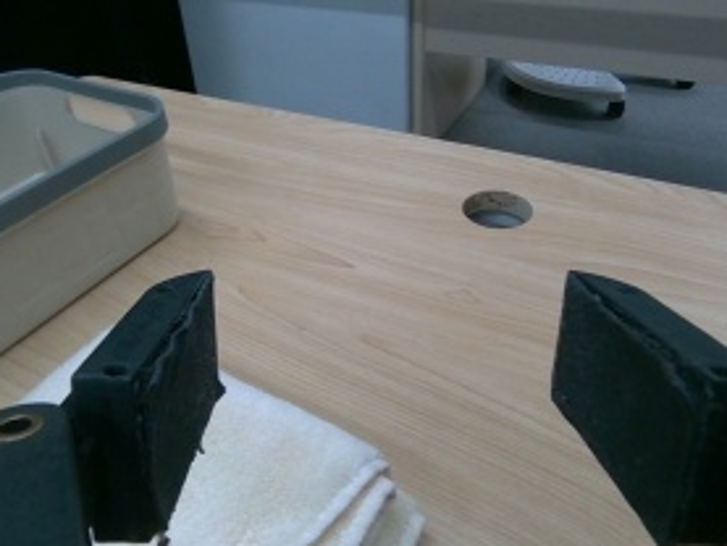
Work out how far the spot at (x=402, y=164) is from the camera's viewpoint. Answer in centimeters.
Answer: 47 cm, roughly.
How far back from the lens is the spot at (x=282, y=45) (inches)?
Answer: Its depth is about 61 in.
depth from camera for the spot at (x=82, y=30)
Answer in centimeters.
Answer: 126 cm from the camera.
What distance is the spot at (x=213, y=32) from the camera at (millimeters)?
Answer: Close to 1596 mm.
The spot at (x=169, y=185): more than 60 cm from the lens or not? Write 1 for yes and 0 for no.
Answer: 0
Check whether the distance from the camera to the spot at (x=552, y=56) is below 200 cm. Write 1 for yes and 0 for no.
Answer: 1
